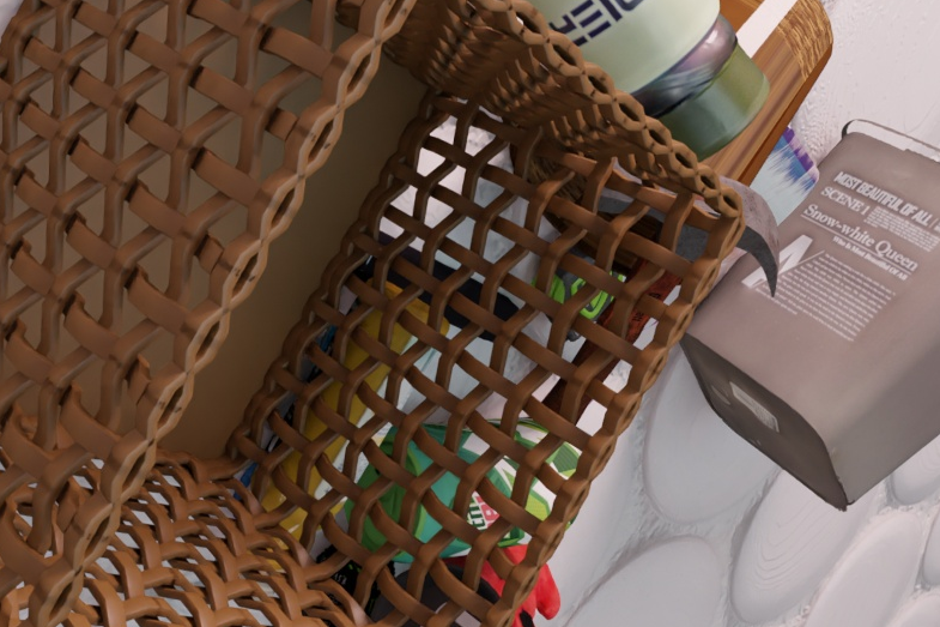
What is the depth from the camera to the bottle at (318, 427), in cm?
60.6
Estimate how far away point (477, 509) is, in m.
0.654
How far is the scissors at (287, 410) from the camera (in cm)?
63.6
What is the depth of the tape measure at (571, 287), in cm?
72.2
